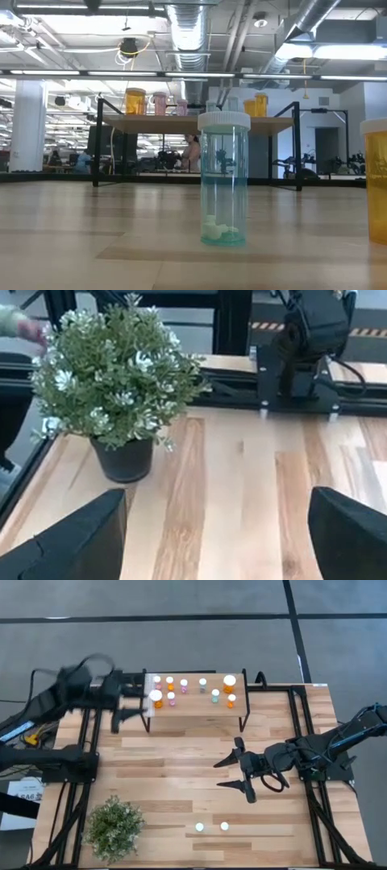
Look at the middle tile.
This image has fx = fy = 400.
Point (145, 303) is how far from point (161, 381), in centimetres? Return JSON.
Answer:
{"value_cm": 60.2}
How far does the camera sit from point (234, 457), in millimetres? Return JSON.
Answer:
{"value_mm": 564}
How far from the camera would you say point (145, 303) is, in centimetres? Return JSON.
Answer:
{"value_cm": 96.1}
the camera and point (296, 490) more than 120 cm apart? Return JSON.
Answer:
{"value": false}
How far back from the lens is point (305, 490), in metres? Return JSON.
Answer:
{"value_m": 0.514}
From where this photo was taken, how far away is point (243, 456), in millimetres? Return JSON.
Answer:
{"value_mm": 565}
